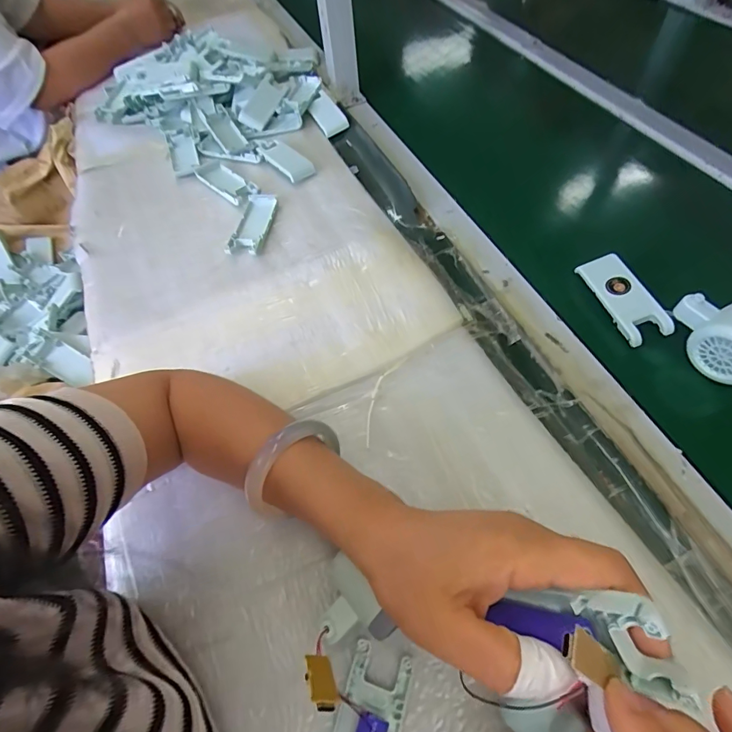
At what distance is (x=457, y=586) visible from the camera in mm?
179

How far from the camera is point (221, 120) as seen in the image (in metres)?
0.652

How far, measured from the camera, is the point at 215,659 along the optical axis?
28.7 cm

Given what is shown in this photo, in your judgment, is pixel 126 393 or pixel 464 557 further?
pixel 126 393

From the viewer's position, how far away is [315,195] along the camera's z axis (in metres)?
0.546

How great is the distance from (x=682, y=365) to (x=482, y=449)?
0.219m

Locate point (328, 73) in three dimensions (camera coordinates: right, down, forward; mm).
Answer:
(-63, -491, 707)

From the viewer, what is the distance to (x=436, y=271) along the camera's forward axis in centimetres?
46.0

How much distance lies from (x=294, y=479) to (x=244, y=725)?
0.164 m

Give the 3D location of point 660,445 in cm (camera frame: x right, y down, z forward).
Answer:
(23.8, 6.4, 34.1)

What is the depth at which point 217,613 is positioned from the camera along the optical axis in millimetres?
303

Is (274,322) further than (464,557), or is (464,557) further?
(274,322)

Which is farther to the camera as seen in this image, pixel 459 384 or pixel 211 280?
pixel 211 280

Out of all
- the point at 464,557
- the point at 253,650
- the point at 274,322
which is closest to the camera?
the point at 464,557

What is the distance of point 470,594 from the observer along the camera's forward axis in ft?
0.591

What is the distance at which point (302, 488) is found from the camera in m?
0.244

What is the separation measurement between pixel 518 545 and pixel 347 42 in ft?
2.347

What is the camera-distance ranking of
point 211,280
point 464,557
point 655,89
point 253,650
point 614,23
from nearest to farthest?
point 464,557 < point 253,650 < point 211,280 < point 655,89 < point 614,23

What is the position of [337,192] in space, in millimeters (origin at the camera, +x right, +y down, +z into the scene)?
(-36, -219, 533)

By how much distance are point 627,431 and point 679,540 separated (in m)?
0.085

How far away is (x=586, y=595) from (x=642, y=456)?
212 millimetres

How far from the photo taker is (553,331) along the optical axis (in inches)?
16.04

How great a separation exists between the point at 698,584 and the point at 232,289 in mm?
474
